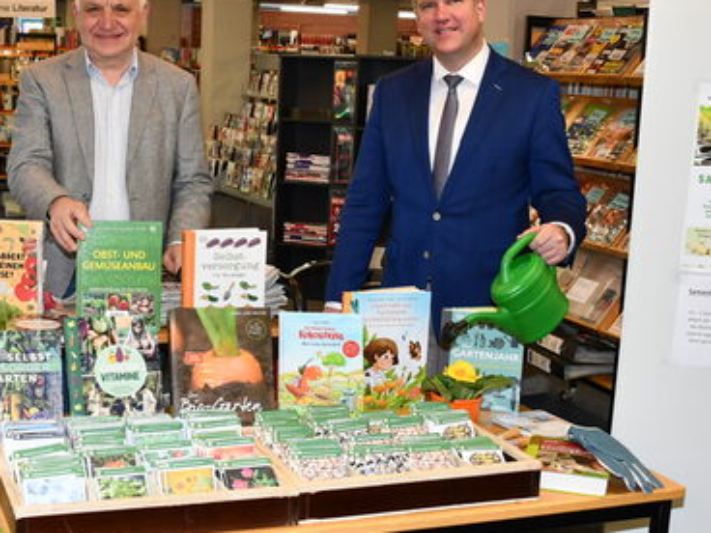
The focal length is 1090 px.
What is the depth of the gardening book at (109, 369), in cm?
234.8
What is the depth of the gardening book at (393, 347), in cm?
249.4
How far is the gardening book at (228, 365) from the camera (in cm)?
238.7
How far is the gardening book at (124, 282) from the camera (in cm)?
238.1
